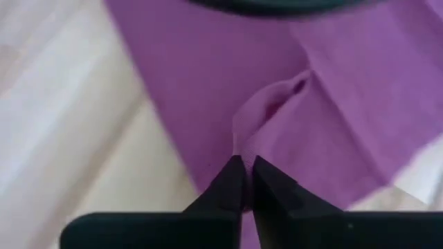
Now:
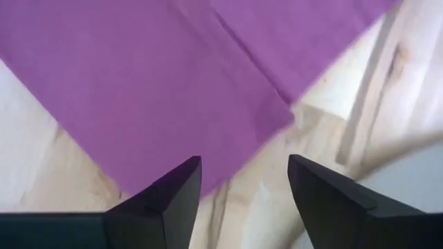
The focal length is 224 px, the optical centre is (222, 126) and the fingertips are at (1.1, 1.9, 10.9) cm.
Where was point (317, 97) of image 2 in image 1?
[403, 181]
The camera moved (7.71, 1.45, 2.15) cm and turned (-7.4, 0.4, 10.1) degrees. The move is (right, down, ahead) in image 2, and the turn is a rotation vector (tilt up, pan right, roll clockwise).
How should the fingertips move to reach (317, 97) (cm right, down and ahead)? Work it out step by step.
In image 1: (403, 181)
Lens distortion: small
With the camera's turn undone = (403, 181) rotated by (7.4, -0.4, -10.1) degrees = (402, 120)
Parallax in x = 402 - 317 = 85 px
Pixels from centre = 402 - 222 = 180 px
Depth = (focal length * move right - pixels from centre * move ahead) / parallax = (224 * 7.71 - 180 * 2.15) / 85 = (1727.04 - 387) / 85 = 1340.04 / 85 = 15.8 cm
Right of the camera = (x - centre x) * depth / focal length = (317 - 222) * 15.8 / 224 = 6.7 cm
Down from the camera = (y - centre y) * depth / focal length = (97 - 126) * 15.8 / 224 = -2.0 cm
Offset = (right, down, depth) - fingertips = (6.7, -2.0, 15.8) - (1.1, 1.9, 10.9) = (5.6, -3.9, 4.9) cm
Would closing now pinch that exact spot? no
